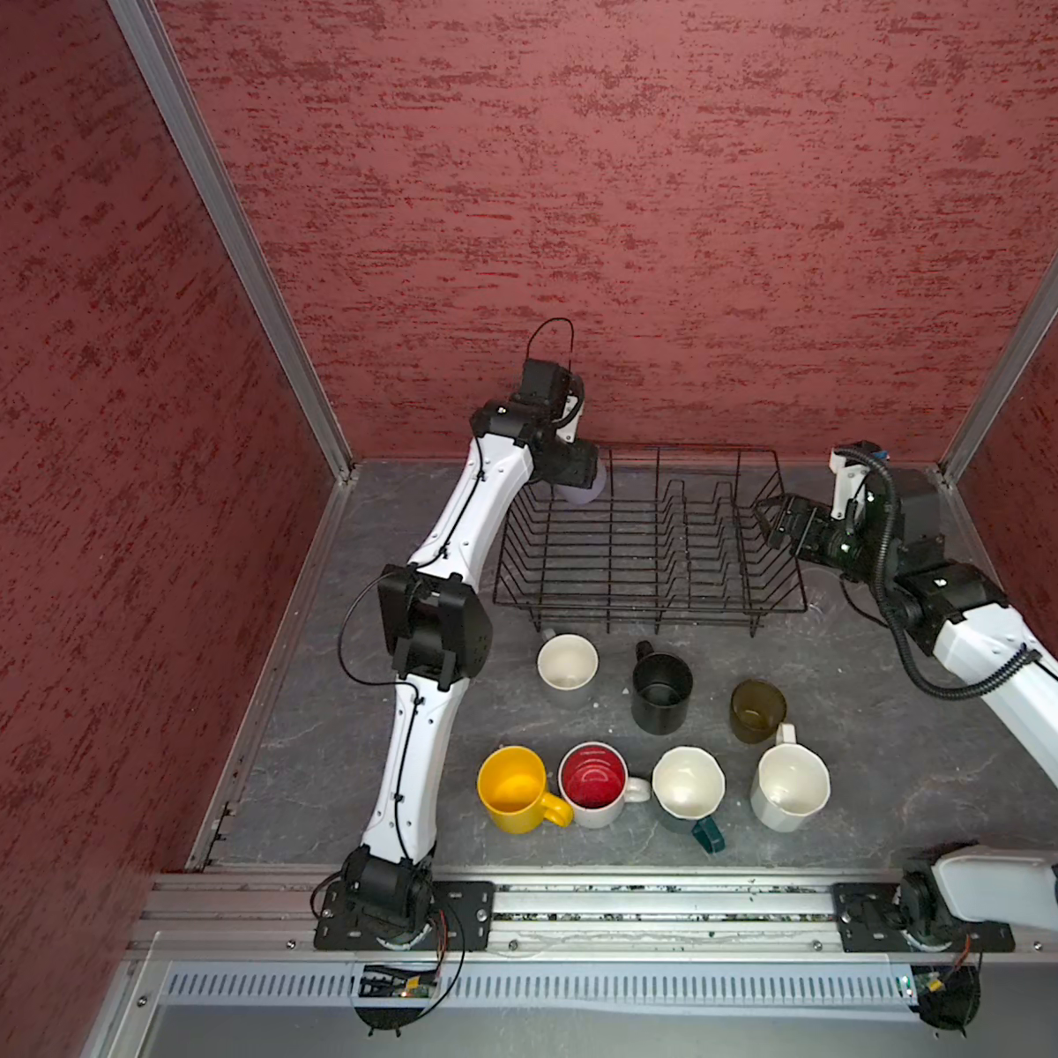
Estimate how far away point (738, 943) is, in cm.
74.2
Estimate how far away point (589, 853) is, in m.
0.803
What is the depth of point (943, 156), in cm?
84.2
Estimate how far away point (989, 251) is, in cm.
95.0
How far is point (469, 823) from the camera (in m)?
0.823
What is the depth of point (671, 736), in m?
0.898
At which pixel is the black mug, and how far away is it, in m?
(661, 683), 0.913 m
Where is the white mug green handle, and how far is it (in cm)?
(689, 782), 82.5 cm
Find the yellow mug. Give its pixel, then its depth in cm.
(512, 781), 84.0 cm
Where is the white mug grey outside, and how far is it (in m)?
(564, 660), 0.909 m
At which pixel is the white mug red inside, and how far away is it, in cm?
(595, 779), 85.6 cm
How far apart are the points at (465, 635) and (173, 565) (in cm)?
45.6
